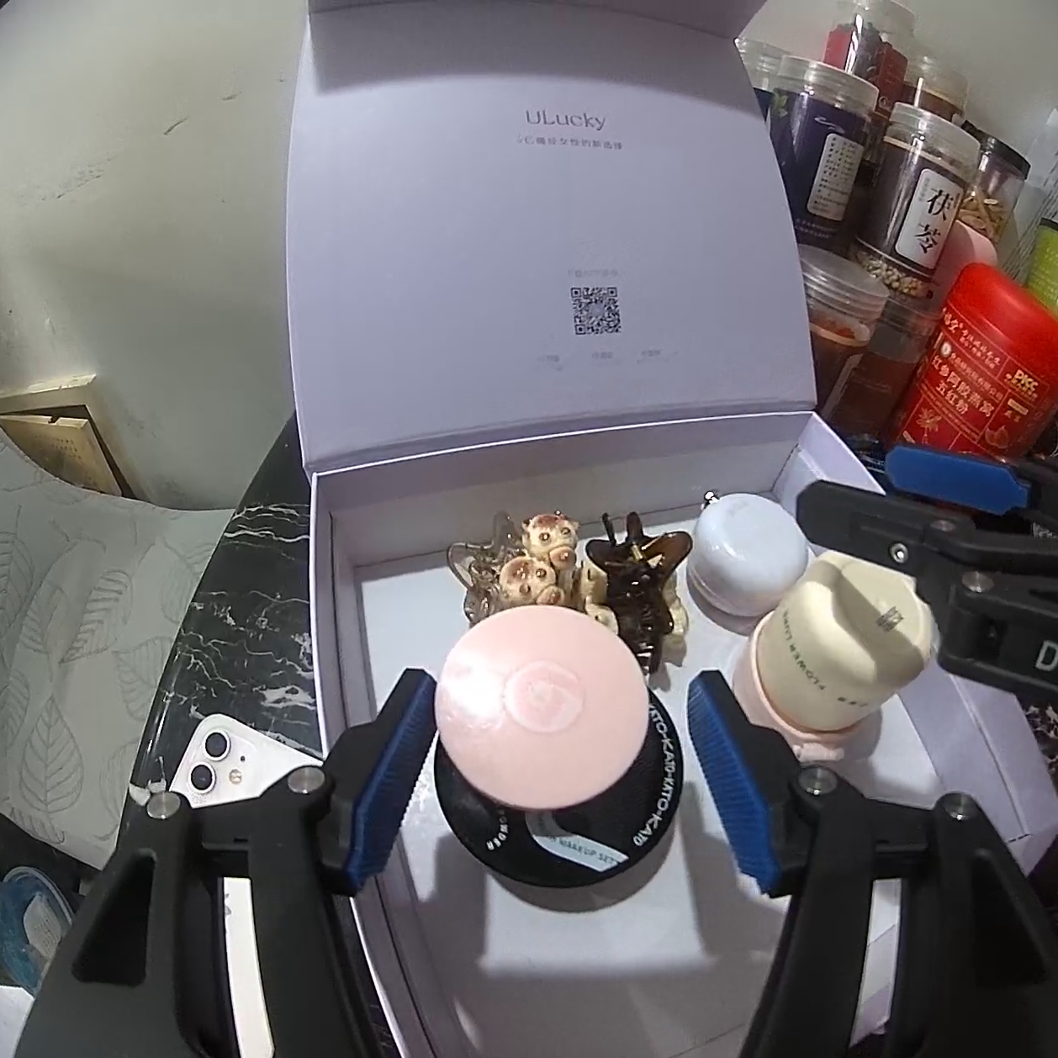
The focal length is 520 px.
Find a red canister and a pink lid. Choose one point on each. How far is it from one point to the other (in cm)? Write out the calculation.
Red canister: pixel (961, 388), depth ≈ 22.9 cm
Pink lid: pixel (541, 700), depth ≈ 11.3 cm
Gap across the image ≈ 27.1 cm
Depth gap = 22.9 − 11.3 = 11.6 cm
Straight-line distance = √(gap across the image² + depth gap²) = √(27.1² + 11.6²) = 29.5 cm
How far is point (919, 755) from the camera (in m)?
0.173
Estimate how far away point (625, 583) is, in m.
0.173
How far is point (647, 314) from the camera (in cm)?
18.6
